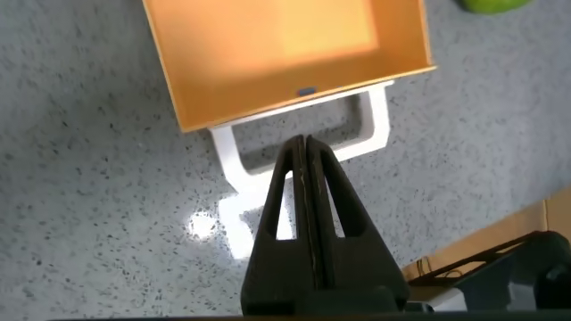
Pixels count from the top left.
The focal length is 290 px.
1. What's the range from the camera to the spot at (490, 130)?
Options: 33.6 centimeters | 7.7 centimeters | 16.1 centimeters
33.6 centimeters
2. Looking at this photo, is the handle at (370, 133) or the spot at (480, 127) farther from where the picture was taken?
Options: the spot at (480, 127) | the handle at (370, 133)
the spot at (480, 127)
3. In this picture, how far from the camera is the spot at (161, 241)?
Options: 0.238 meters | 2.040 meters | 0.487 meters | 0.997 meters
0.238 meters
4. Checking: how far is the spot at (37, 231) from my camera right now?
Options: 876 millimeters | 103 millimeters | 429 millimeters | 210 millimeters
210 millimeters
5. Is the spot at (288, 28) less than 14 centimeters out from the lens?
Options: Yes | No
No
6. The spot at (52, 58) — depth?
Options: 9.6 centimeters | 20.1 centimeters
20.1 centimeters
